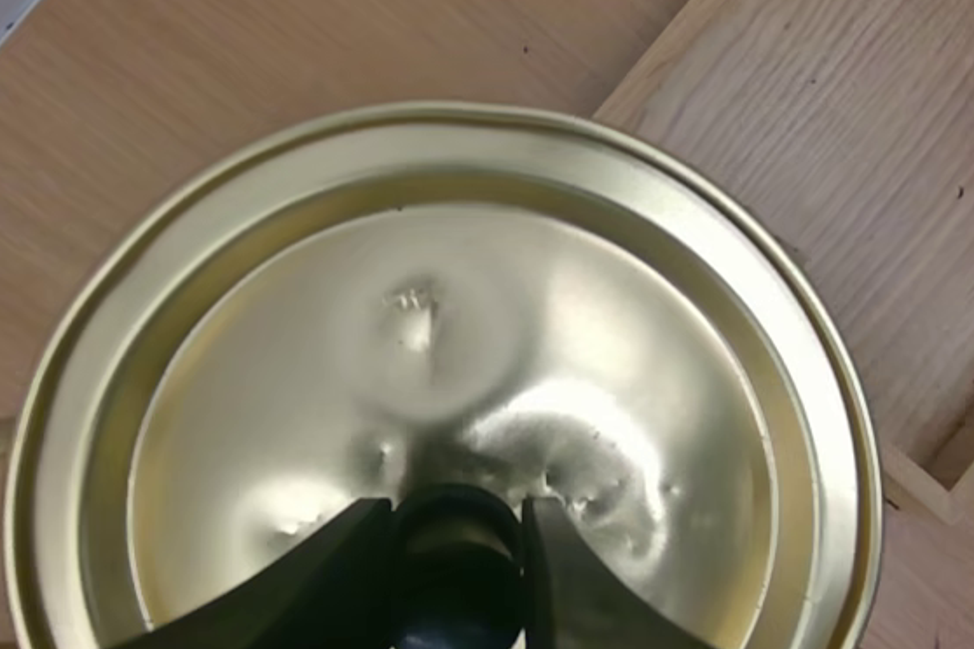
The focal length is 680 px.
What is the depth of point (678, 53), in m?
0.195
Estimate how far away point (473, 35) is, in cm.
21.2
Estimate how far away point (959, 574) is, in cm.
22.8
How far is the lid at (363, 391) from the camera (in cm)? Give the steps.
Physical size: about 16.0 cm
Opposite edges: (36, 378), (864, 411)
Apparent size = sqrt((864 - 36)^2 + (411 - 378)^2) = 829 px
Depth = focal length * physical size / apparent size = 680 * 16.0 / 829 = 13.1 cm
